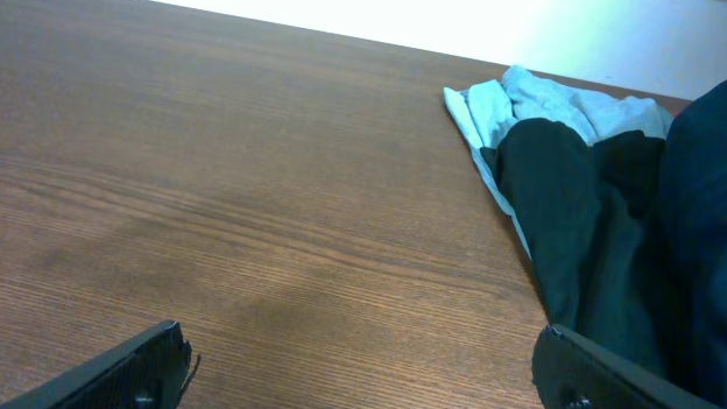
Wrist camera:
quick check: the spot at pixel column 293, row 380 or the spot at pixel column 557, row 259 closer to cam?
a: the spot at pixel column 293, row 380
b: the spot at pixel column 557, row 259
a: the spot at pixel column 293, row 380
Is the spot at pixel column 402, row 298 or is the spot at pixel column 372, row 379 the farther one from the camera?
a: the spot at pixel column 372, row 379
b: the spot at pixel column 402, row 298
b: the spot at pixel column 402, row 298
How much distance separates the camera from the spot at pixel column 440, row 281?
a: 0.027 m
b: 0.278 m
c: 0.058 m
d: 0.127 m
b: 0.278 m
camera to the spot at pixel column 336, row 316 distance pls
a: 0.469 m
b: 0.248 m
b: 0.248 m
